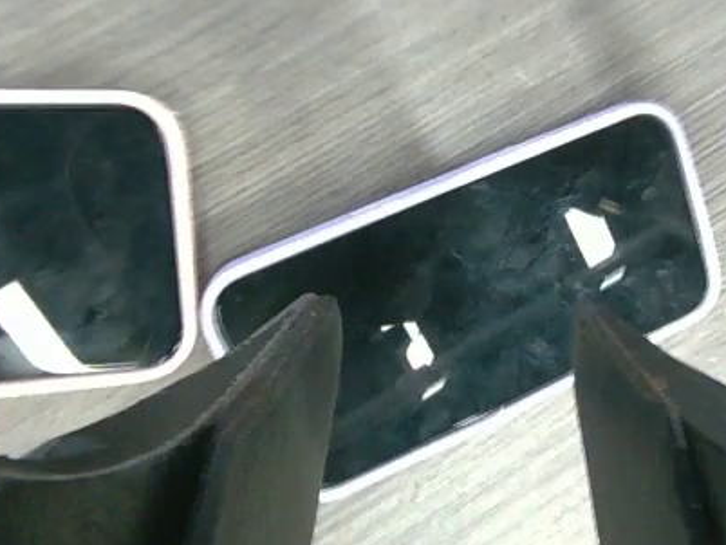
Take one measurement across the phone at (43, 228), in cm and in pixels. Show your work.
Actual size ≈ 7.5 cm
Edges: (43, 92), (43, 392)
Size in the image = 392 - 92 = 300 px
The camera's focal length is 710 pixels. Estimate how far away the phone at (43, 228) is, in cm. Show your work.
Depth = focal length × actual size / size in the image = 710 × 7.5 / 300 = 17.8 cm
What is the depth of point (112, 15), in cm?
18.0
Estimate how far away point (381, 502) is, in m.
0.222
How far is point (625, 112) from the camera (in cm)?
21.2
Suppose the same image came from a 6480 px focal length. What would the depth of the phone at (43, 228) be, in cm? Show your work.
Depth = focal length × actual size / size in the image = 6480 × 7.5 / 300 = 162.0 cm
